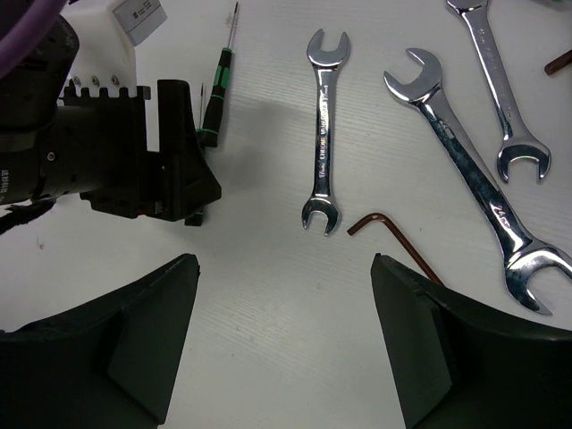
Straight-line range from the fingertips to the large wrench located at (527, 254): 20.3 centimetres.
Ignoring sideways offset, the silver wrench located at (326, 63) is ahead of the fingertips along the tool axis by 22.1 centimetres.
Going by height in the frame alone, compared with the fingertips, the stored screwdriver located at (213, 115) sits higher.
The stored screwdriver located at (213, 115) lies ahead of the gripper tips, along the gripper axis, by 21.1 centimetres.
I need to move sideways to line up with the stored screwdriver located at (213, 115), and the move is 6.9 centimetres to the left.
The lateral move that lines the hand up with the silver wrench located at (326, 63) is 3.7 centimetres to the right.
